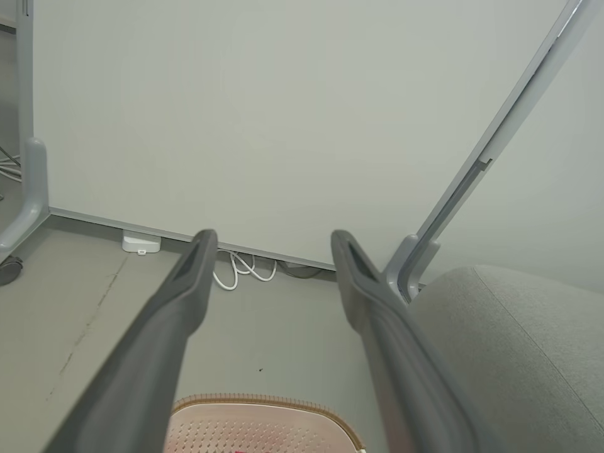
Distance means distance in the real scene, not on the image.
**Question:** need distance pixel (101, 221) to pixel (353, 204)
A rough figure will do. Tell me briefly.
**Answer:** approx 626 millimetres

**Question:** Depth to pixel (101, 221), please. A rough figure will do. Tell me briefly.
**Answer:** About 713 millimetres.

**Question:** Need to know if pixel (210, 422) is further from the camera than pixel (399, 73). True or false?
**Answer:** False

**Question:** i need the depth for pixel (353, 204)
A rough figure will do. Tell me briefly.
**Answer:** The camera is 795 millimetres from pixel (353, 204).

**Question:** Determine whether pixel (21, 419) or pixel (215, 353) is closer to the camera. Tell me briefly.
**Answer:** Pixel (21, 419) is nearer.

